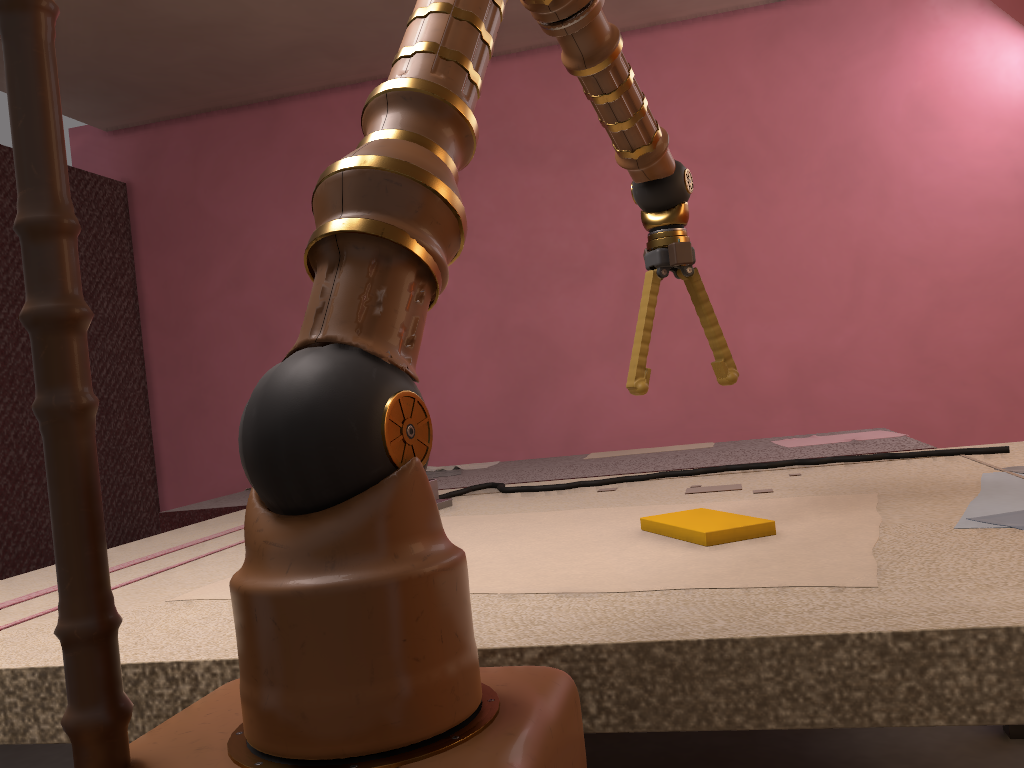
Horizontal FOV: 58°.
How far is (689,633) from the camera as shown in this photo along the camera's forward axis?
0.912 metres

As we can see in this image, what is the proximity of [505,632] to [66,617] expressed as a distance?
1.518 feet

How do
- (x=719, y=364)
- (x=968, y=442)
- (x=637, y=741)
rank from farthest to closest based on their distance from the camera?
(x=968, y=442), (x=637, y=741), (x=719, y=364)

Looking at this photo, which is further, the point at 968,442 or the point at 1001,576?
the point at 968,442

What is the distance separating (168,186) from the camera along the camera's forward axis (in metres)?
4.172

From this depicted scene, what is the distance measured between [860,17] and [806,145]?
0.512 meters

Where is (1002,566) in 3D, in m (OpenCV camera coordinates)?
(0.559, 0.208, 1.046)

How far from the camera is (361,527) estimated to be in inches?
25.63

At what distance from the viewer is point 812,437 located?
314.2cm

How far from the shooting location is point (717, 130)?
361.9 cm

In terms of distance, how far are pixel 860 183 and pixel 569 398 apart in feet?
4.576

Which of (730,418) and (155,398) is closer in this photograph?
(730,418)

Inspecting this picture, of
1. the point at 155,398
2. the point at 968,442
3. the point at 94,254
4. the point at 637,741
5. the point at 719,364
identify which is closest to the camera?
the point at 719,364

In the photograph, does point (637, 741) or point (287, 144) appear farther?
point (287, 144)

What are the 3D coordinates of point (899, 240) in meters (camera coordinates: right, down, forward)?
(1.466, -0.543, 3.474)

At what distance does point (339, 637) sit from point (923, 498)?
1254 mm

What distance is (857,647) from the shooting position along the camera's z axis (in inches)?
33.74

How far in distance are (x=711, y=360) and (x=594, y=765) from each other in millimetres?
1792

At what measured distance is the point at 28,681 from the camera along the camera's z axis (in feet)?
3.491

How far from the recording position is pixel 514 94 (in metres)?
3.801

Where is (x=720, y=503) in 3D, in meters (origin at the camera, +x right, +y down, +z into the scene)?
(0.401, 0.230, 1.766)

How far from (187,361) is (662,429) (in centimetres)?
214.9

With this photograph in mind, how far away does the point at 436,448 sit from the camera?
390.3 centimetres
